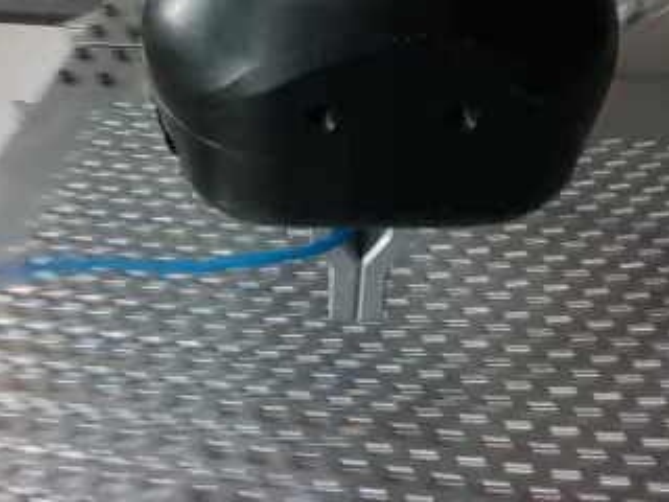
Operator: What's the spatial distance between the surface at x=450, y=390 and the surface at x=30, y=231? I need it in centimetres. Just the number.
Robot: 25.0
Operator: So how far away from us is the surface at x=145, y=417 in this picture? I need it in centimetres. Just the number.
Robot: 28.6
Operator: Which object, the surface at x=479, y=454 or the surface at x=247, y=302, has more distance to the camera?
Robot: surface at x=247, y=302
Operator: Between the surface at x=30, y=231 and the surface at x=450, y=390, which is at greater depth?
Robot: surface at x=30, y=231
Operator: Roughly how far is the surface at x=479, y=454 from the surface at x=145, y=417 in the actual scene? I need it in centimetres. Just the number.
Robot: 15.0
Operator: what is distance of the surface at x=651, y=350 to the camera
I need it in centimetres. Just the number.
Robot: 31.1
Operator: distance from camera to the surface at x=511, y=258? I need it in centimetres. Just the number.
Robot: 34.7
